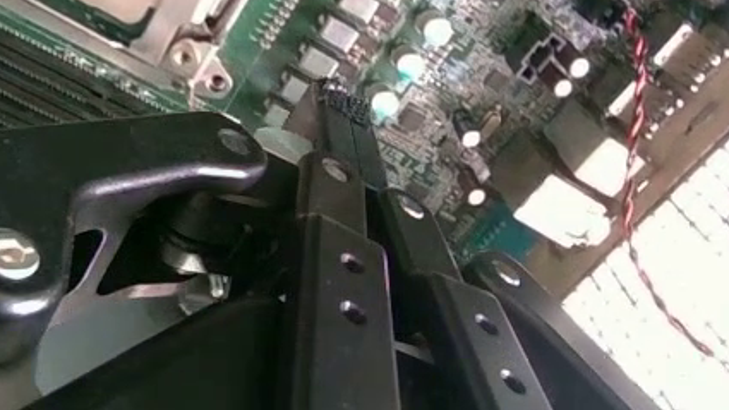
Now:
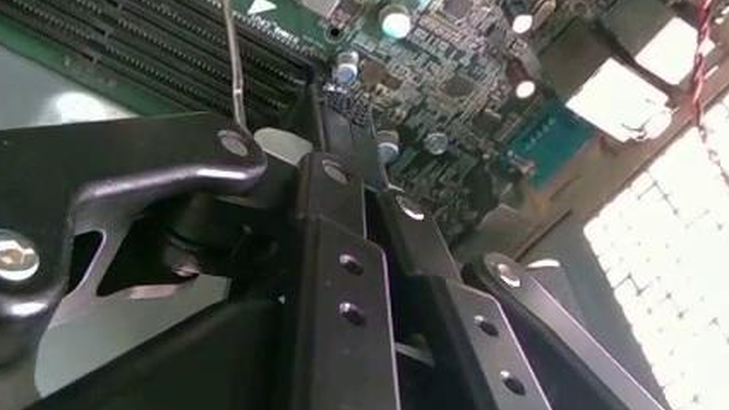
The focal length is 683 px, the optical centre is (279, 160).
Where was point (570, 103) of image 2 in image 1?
[517, 214]
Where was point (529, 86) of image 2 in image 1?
[479, 194]
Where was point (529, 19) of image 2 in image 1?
[477, 135]
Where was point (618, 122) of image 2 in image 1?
[562, 230]
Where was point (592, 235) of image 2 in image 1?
hidden
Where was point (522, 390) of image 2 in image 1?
on the gripper
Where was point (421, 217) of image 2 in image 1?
on the gripper
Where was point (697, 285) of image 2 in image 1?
hidden
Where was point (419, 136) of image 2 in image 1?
hidden
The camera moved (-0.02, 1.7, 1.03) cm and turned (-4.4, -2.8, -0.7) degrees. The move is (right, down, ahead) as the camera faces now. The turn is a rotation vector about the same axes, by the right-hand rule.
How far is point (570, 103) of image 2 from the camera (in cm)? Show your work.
Same point in image 1: (517, 214)
Lens distortion: small
With the camera's turn undone = (517, 214) rotated by (4.4, 2.8, 0.7) degrees = (554, 165)
Parallax in y = 165 − 103 = 62 px
Pixels from centre = 165 − 160 = 5 px
Depth = (focal length × move down − pixels from centre × move ahead) ÷ parallax = (683 × 1.7 − 5 × 1.03) ÷ 62 = (1161.1 − 5.15) ÷ 62 = 1155.95 ÷ 62 = 18.6 cm
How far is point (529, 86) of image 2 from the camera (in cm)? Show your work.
Same point in image 1: (479, 194)
Lens distortion: small
With the camera's turn undone = (479, 194) rotated by (4.4, 2.8, 0.7) degrees = (515, 144)
Parallax in y = 144 − 86 = 58 px
Pixels from centre = 144 − 160 = -16 px
Depth = (focal length × move down − pixels from centre × move ahead) ÷ parallax = (683 × 1.7 − (-16) × 1.03) ÷ 58 = (1161.1 − (-16.48)) ÷ 58 = 1177.58 ÷ 58 = 20.3 cm
